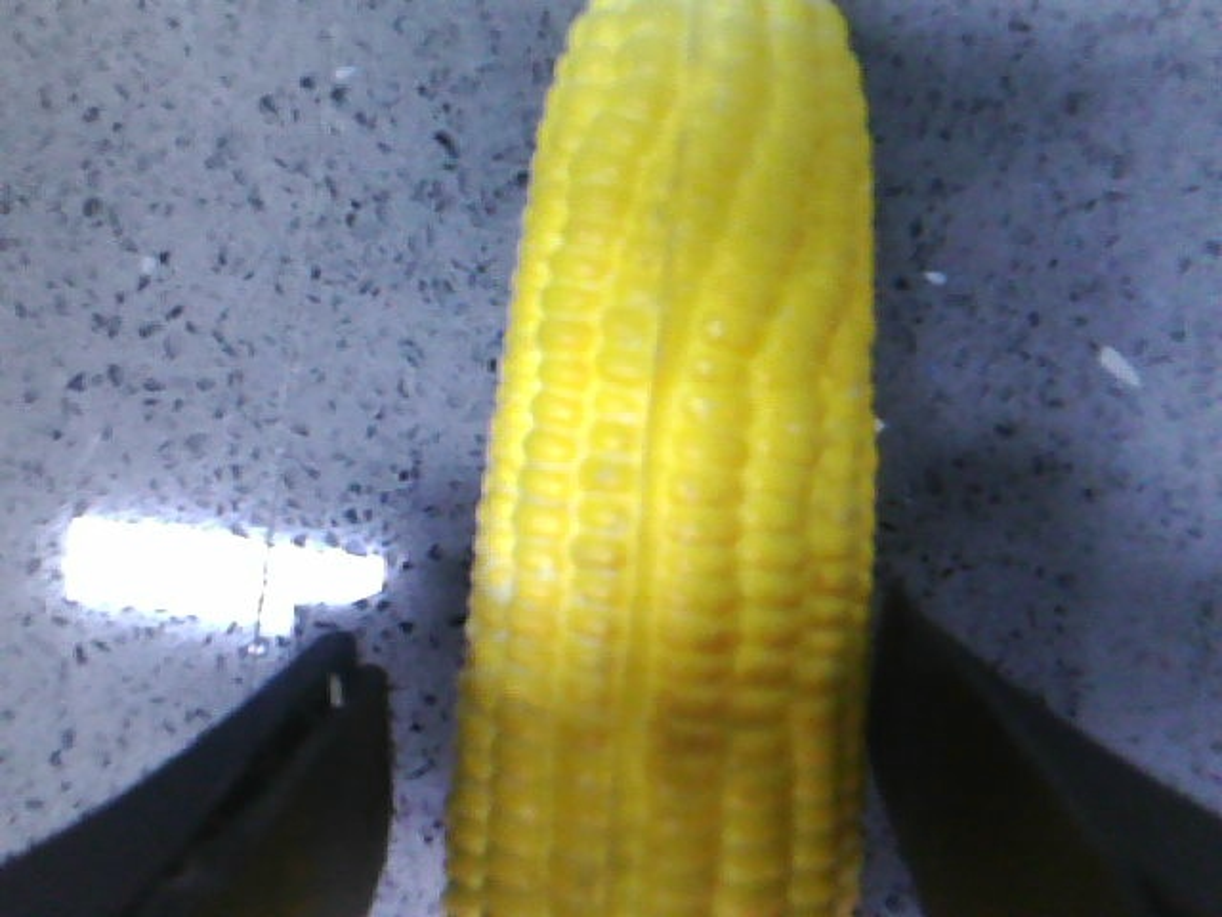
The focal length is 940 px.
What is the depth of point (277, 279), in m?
0.144
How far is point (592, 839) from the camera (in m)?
0.101
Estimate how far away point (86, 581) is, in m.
0.145
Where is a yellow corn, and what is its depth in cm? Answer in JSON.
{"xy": [663, 692], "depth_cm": 10.1}
